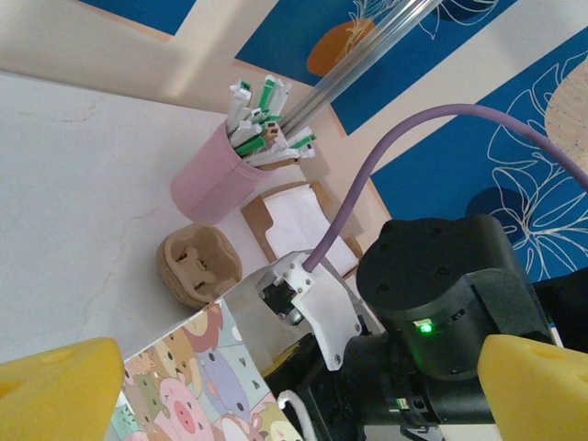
What's the distance between the gripper's fingertips and the brown cup carrier?
Options: 0.084 m | 0.147 m | 0.255 m | 0.444 m

0.444 m

How far sideways must you move the gripper to be aligned with the pink cup?
Options: left: 0.118 m | right: 0.118 m

left: 0.118 m

What forward advance puts the fingertips level with the pink cup?
Options: 0.815 m | 1.579 m | 0.420 m | 0.217 m

0.420 m

